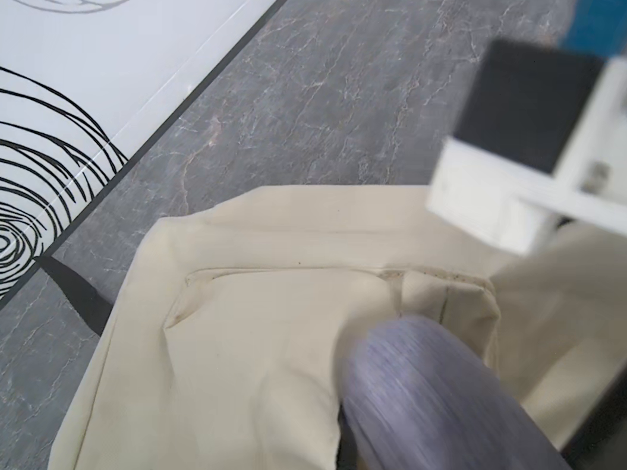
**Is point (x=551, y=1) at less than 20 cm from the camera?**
no

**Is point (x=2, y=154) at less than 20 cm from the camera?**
no

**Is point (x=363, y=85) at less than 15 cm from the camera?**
no

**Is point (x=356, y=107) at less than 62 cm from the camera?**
yes

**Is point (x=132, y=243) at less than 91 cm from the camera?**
yes

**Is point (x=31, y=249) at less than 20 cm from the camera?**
no

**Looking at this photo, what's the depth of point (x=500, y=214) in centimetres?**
9.5

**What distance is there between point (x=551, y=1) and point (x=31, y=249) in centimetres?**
55.4

